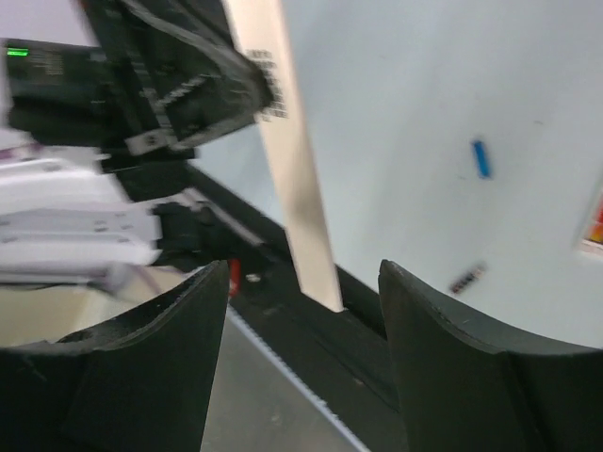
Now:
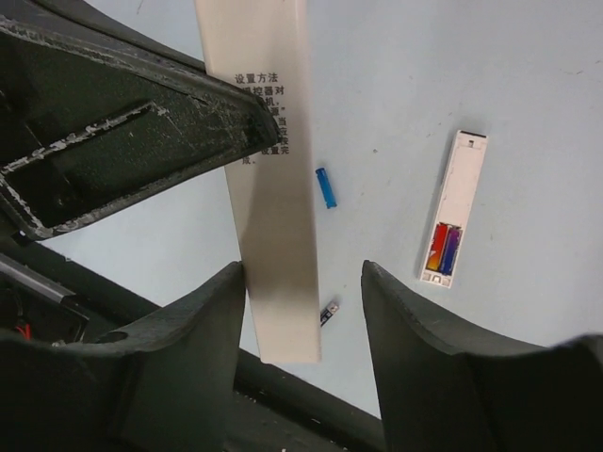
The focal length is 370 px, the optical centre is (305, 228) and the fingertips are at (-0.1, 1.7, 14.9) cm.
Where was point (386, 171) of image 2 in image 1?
[549, 142]
